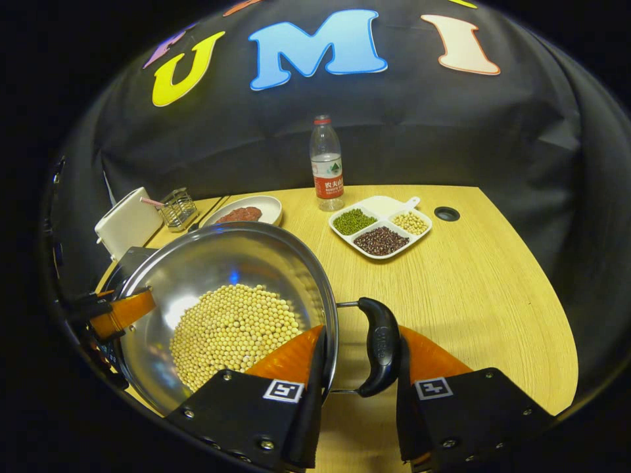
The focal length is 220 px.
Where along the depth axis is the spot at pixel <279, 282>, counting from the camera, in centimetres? 22.7 cm
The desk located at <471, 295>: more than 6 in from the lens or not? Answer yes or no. yes
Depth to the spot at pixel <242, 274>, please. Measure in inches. 10.0 in
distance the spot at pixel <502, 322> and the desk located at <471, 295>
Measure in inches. 2.5 in
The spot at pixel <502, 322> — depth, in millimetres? 163 mm
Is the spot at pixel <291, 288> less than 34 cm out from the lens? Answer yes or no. yes
